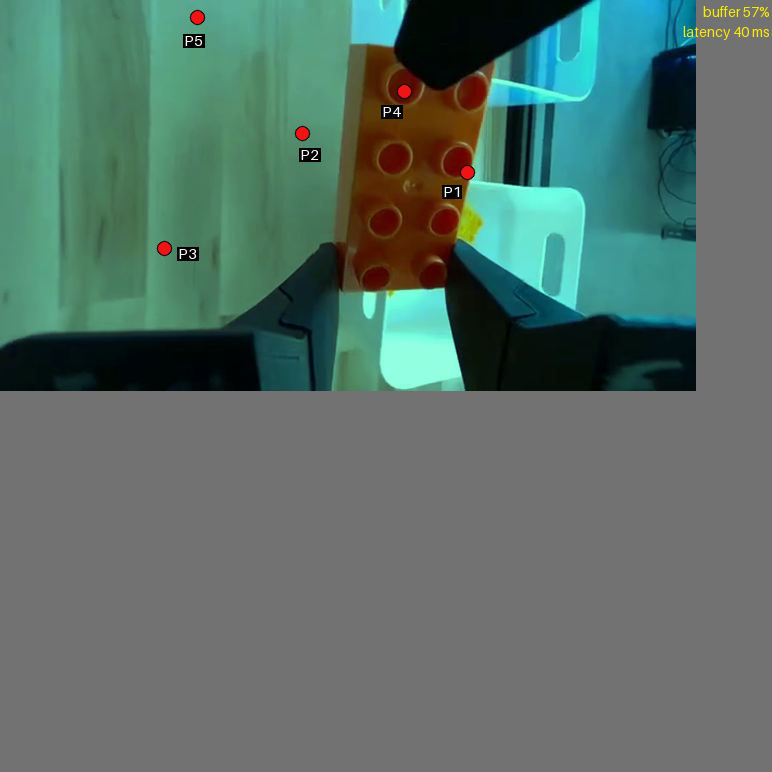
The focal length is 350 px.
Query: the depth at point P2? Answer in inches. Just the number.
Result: 10.7
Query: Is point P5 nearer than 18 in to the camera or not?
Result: Yes.
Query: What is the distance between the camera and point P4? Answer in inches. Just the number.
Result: 3.1
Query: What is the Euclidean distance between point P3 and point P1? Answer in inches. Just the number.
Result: 8.4
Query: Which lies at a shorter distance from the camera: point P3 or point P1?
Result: point P1
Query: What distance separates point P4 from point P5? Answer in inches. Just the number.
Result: 8.4
